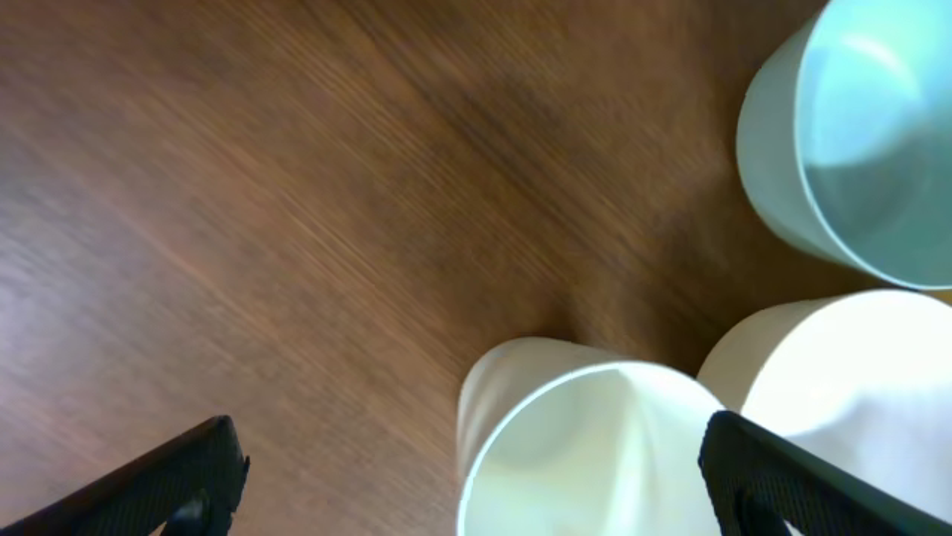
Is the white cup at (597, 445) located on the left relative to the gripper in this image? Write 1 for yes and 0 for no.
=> 0
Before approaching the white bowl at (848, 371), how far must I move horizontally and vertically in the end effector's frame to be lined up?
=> The in-plane displacement from the gripper axis to the white bowl at (848, 371) amounts to 0.164 metres right and 0.061 metres down.
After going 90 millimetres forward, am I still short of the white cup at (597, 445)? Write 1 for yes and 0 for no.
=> 0
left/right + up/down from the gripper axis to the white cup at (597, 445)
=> Aligning the claw with the white cup at (597, 445) in the end effector's frame takes 0.047 metres right and 0.071 metres down.
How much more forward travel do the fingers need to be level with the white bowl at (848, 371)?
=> The gripper's remaining advance to be level with the white bowl at (848, 371) is 0.099 metres.
